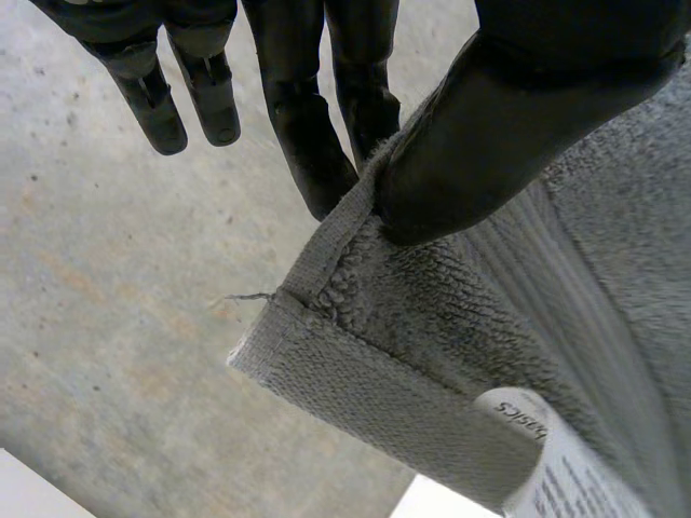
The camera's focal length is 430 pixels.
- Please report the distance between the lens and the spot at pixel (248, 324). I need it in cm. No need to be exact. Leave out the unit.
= 66
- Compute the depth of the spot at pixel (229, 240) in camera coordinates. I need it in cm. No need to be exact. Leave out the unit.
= 67
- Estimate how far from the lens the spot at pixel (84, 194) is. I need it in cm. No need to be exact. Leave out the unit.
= 63
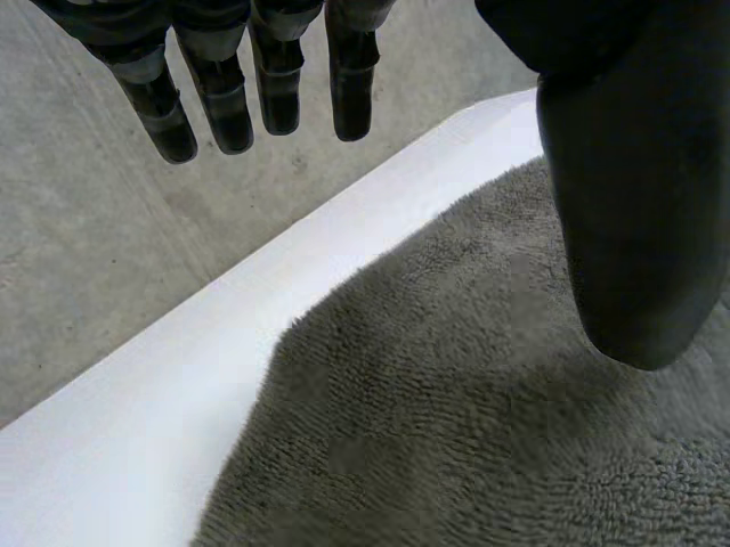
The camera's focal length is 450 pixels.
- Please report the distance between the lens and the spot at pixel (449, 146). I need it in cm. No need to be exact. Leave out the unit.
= 72
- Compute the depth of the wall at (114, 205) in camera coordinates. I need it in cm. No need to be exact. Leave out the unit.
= 51
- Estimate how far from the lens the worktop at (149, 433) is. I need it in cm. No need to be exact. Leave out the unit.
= 34
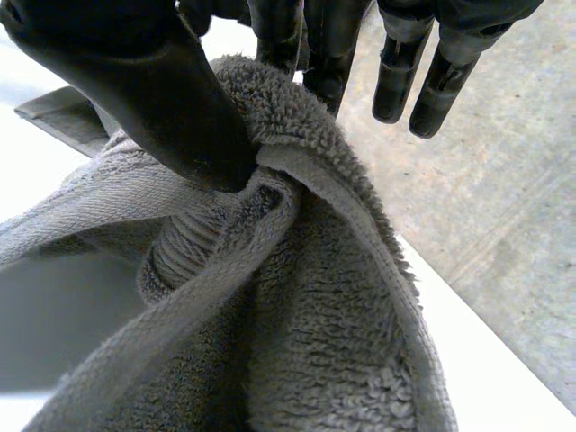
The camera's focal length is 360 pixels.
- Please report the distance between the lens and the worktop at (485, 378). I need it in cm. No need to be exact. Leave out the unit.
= 45
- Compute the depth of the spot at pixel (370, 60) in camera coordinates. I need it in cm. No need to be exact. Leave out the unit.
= 84
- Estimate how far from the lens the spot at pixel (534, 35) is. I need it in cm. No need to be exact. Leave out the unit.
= 59
